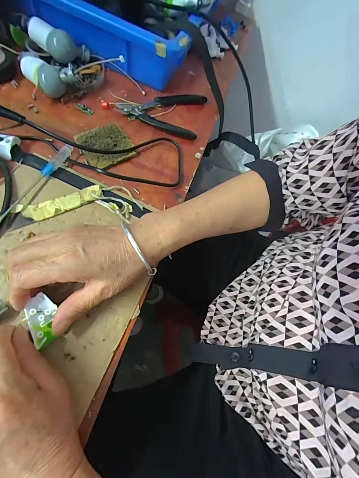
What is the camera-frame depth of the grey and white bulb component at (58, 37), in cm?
33.6
